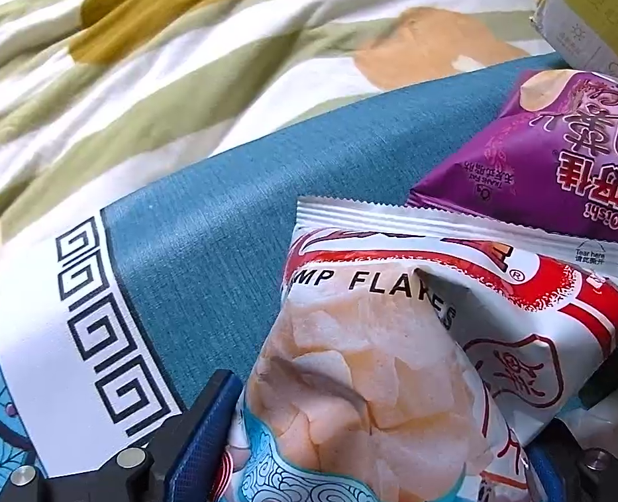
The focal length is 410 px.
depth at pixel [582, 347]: 6.4 centimetres
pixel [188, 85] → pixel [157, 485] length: 37.2 centimetres
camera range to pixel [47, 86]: 38.0 centimetres
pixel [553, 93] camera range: 12.7 centimetres
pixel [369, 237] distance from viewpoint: 9.1 centimetres
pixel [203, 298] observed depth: 13.6 centimetres
